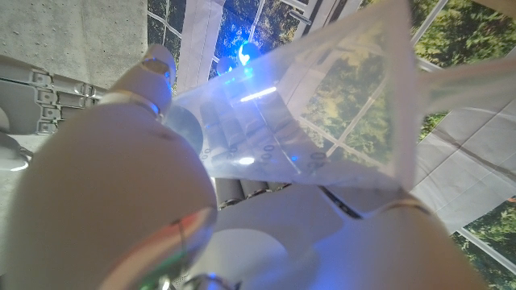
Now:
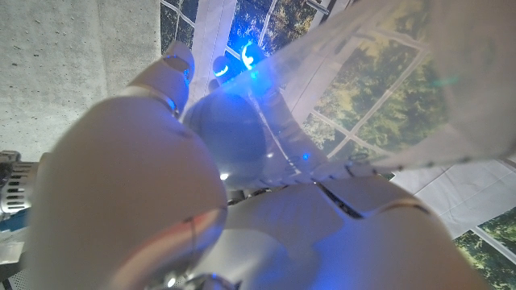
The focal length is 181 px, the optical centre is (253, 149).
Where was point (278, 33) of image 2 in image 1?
[263, 43]
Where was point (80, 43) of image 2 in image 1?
[62, 55]
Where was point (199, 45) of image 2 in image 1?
[186, 55]
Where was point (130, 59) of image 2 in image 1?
[116, 69]
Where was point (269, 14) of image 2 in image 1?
[254, 24]
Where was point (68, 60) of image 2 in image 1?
[50, 71]
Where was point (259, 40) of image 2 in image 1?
hidden
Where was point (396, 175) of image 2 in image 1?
hidden
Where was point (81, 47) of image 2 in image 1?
[63, 59]
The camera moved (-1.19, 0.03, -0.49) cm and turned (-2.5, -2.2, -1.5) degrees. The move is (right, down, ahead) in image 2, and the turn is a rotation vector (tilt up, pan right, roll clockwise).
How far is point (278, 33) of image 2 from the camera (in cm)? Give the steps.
Same point in image 1: (263, 43)
Lens distortion: small, but non-square pixels can throw off triangulation
Depth by eye ≈ 45.7 cm
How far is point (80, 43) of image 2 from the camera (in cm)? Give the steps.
Same point in image 1: (62, 55)
Lens distortion: small, but non-square pixels can throw off triangulation
Depth by eye ≈ 61.6 cm
